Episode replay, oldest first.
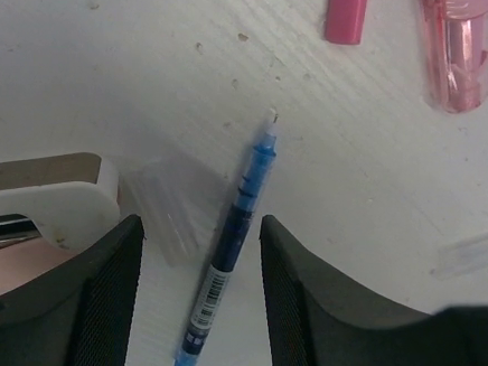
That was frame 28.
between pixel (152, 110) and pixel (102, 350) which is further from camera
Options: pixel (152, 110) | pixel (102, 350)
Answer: pixel (152, 110)
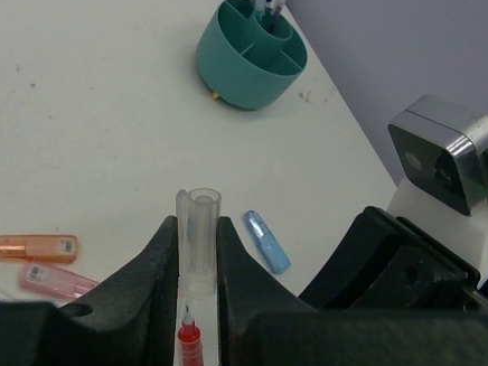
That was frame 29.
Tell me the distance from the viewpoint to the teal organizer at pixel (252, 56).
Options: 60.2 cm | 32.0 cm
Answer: 60.2 cm
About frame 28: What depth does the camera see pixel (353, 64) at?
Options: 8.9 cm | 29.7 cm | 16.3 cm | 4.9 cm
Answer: 16.3 cm
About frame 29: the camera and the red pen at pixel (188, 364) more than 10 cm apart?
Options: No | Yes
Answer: Yes
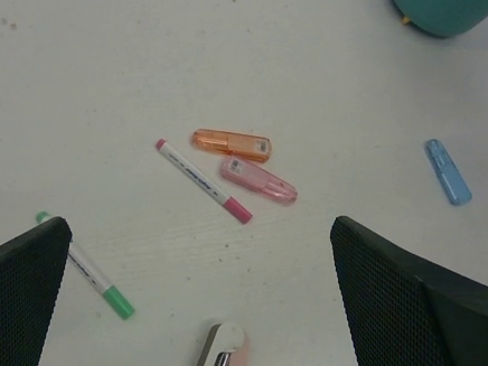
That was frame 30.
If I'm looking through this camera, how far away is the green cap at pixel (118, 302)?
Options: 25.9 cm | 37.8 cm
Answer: 37.8 cm
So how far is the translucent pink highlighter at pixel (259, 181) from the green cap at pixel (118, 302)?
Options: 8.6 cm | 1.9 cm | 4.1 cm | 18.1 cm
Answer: 18.1 cm
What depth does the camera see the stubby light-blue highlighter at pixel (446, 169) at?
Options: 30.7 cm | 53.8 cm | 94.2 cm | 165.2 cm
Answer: 53.8 cm
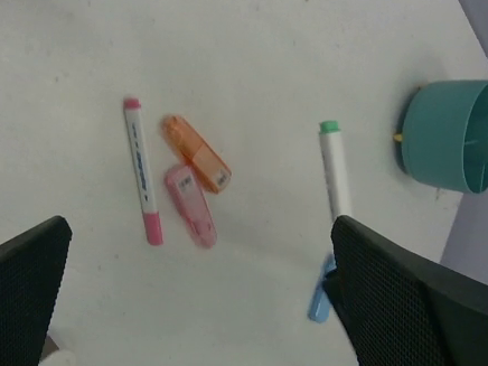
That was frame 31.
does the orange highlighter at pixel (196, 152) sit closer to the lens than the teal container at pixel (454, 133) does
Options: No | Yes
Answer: Yes
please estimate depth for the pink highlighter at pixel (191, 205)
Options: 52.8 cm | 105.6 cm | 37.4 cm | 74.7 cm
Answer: 37.4 cm
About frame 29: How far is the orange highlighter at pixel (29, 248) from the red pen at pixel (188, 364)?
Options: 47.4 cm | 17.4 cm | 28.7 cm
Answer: 28.7 cm
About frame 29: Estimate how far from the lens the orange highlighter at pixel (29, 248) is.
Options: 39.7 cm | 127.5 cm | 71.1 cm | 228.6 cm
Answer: 39.7 cm
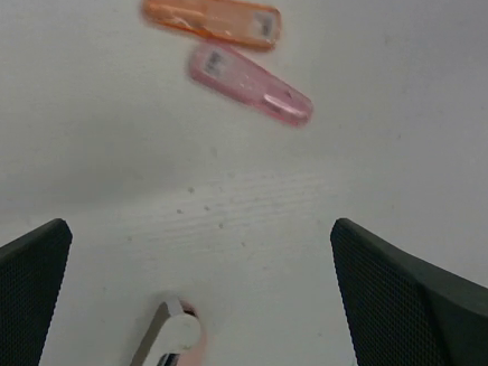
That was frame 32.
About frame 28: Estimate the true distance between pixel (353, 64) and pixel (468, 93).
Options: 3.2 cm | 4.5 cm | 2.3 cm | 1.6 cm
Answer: 4.5 cm
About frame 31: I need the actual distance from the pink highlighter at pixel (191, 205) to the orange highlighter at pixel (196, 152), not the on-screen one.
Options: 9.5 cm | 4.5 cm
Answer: 4.5 cm
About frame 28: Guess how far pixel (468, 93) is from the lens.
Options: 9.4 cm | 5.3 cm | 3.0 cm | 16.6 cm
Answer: 16.6 cm
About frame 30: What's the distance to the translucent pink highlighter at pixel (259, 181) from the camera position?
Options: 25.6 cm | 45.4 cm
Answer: 45.4 cm
